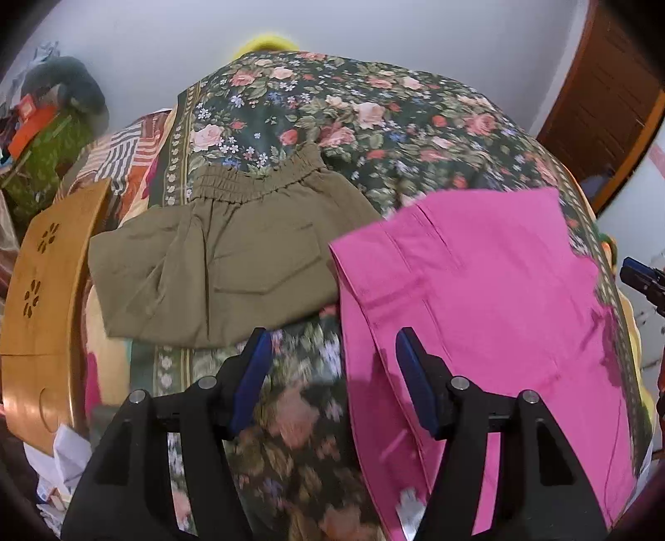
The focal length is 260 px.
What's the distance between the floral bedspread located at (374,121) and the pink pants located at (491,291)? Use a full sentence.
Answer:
The distance from the floral bedspread located at (374,121) to the pink pants located at (491,291) is 31.7 cm.
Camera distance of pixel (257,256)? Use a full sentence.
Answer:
The range from the camera to pixel (257,256) is 25.1 cm.
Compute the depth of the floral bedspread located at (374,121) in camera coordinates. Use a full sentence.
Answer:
The camera sees the floral bedspread located at (374,121) at a depth of 35.4 cm.
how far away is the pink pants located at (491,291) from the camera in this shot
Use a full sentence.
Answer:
The camera sees the pink pants located at (491,291) at a depth of 16.8 cm.
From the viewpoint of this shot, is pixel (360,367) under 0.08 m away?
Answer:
Nope
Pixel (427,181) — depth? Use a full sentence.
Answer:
The estimated depth of pixel (427,181) from the camera is 21.9 cm.
